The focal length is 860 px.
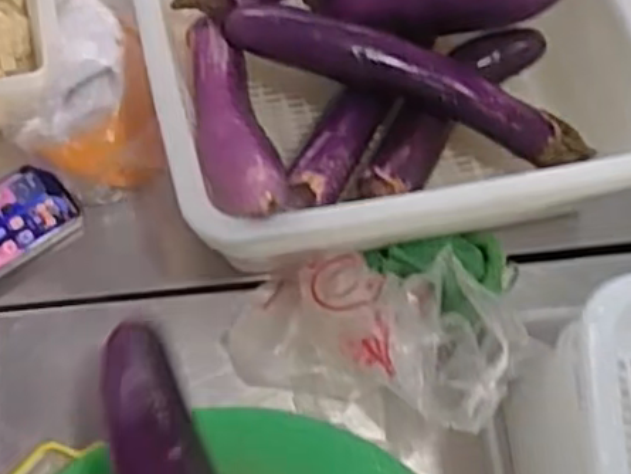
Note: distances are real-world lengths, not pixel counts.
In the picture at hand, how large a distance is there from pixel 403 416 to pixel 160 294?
0.719ft

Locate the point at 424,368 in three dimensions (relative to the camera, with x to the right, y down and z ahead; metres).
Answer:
(0.075, 0.091, 0.621)

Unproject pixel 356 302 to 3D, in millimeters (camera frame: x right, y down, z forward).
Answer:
(28, 47, 627)

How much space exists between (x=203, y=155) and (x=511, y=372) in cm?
24.9

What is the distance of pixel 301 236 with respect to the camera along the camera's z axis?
611mm

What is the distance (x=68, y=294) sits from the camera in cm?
71.2

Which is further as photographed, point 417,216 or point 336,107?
point 336,107

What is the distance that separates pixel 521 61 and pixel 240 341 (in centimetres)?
34.8

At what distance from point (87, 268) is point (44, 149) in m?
0.108

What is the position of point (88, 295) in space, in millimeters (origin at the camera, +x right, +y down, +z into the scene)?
(-191, 50, 714)

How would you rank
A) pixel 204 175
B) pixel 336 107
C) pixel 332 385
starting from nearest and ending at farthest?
pixel 204 175, pixel 332 385, pixel 336 107

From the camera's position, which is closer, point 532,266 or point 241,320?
point 241,320

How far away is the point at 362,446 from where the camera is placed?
64.2cm

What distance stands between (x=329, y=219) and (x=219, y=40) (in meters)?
0.226

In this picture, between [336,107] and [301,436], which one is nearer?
[301,436]

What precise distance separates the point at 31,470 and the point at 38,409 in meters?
0.056

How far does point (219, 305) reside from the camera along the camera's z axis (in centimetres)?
72.2

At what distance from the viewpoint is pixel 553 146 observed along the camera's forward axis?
72.0 centimetres

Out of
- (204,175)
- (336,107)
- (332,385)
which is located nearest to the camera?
(204,175)

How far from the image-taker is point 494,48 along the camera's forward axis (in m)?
0.774

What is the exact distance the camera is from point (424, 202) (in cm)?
61.7

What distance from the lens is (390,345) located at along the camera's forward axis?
0.608 metres

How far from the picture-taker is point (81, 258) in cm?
72.7
